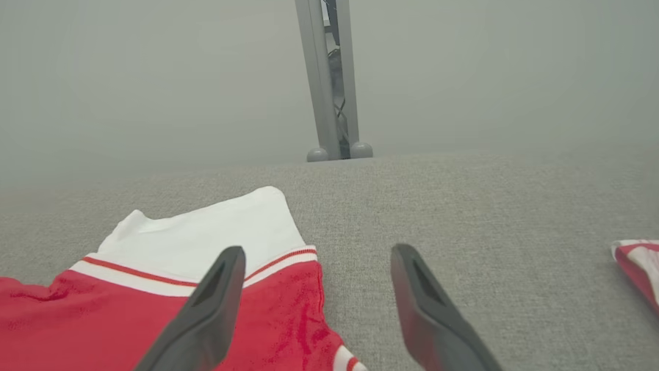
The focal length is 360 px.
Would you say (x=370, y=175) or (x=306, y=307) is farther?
(x=370, y=175)

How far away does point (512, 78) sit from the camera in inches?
22.15

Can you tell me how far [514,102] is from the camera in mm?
581

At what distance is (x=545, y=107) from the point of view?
0.581 meters

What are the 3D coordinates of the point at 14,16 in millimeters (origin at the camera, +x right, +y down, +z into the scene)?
(-482, -260, 543)

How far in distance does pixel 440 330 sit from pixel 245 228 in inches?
7.47

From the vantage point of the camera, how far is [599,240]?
20.7cm

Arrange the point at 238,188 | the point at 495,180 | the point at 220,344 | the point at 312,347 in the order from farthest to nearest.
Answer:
1. the point at 238,188
2. the point at 495,180
3. the point at 312,347
4. the point at 220,344

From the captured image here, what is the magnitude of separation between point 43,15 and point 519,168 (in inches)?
26.71

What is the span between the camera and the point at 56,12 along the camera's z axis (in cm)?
54.1

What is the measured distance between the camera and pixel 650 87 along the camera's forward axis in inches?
21.82

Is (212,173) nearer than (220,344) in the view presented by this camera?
No

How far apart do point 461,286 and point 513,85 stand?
18.87 inches

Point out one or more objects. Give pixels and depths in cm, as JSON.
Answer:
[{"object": "grey post", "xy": [328, 48], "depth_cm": 56.6}]

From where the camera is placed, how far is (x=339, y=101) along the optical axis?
610 millimetres

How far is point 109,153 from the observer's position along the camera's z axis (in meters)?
0.661

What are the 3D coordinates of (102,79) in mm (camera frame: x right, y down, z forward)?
(-372, -173, 590)

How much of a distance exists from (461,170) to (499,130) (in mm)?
356
